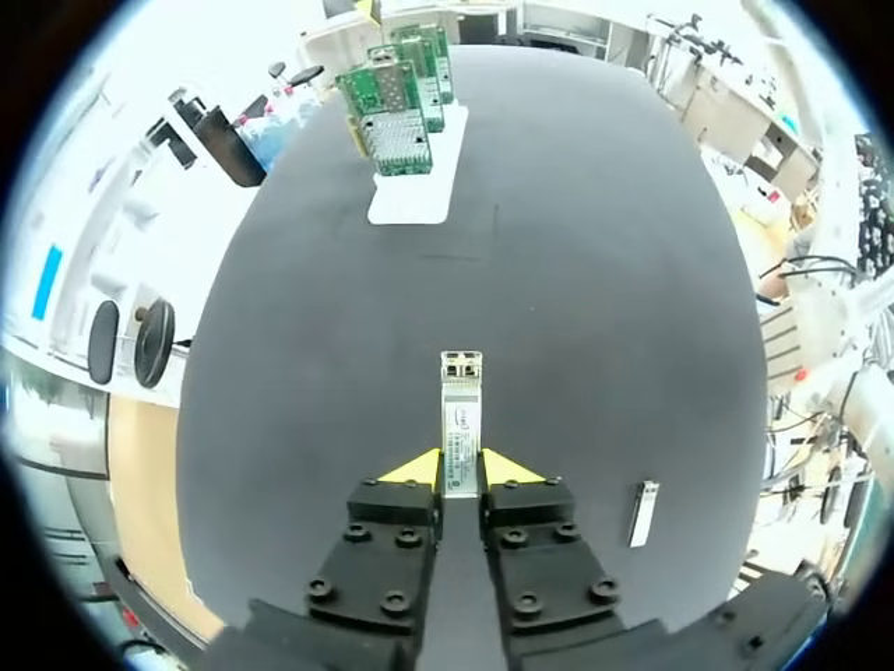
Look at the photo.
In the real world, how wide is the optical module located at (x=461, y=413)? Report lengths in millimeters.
14
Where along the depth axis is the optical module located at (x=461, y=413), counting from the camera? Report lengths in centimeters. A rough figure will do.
10
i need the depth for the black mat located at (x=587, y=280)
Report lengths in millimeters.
236
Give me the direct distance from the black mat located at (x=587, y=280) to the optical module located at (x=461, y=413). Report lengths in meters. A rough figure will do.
0.19
